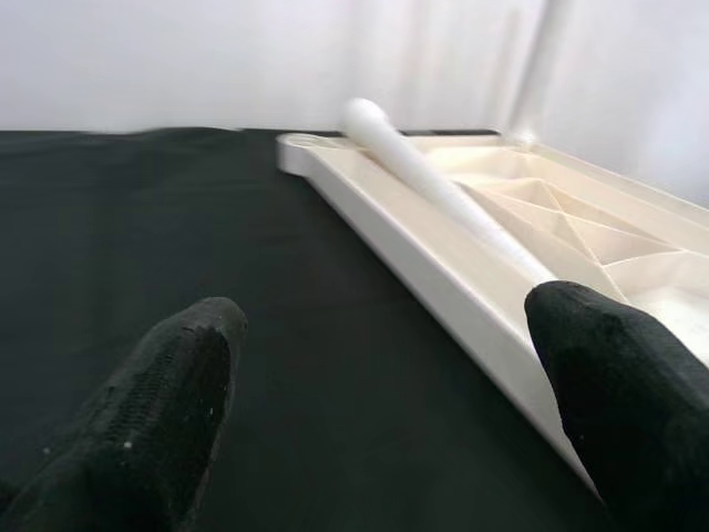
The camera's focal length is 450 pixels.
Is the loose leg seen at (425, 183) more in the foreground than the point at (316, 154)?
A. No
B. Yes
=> B.
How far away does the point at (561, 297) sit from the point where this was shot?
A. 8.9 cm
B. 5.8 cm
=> A.
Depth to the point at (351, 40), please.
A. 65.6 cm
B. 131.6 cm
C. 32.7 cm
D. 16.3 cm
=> A.
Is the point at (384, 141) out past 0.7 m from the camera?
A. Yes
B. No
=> B.
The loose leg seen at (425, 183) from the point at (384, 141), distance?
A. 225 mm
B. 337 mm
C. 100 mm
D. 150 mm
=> C.
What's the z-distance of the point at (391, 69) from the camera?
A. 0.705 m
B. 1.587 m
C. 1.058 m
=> A.
